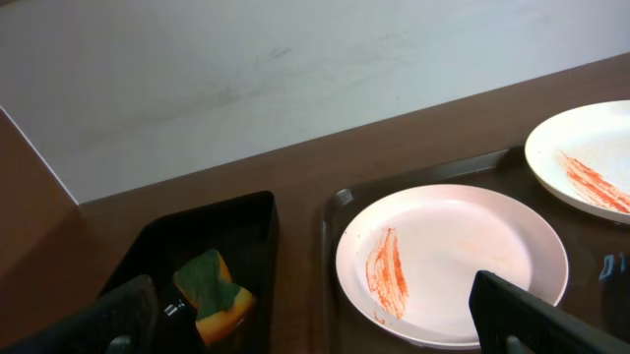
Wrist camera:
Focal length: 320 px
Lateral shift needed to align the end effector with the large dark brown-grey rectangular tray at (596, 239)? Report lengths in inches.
9.4 in to the right
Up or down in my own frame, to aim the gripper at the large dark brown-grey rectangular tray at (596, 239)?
down
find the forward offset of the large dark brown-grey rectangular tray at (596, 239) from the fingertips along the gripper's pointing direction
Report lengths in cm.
14.8 cm
